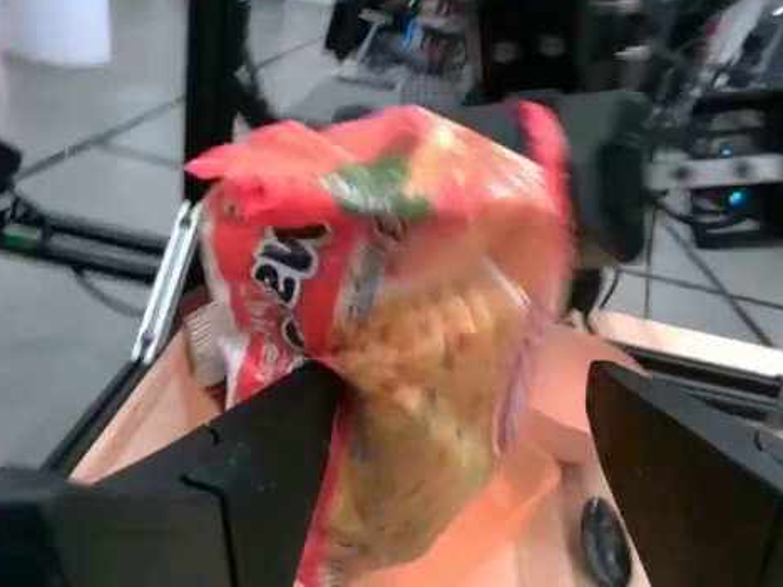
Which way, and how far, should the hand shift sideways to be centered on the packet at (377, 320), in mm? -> 17 millimetres left
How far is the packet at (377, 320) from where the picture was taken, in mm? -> 102 millimetres
